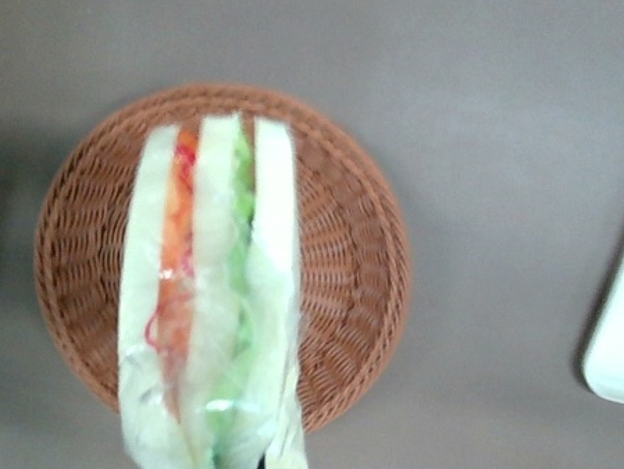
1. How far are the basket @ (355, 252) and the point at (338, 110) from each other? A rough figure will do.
12cm.
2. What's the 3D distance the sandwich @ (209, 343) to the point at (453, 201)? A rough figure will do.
37cm.
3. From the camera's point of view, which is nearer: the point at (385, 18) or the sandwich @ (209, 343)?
The sandwich @ (209, 343).
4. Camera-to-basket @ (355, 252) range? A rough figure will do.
45cm.
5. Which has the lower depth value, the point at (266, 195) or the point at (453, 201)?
The point at (266, 195).
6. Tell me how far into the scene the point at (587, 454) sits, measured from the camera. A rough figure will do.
51cm.
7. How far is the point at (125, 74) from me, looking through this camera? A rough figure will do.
44cm.
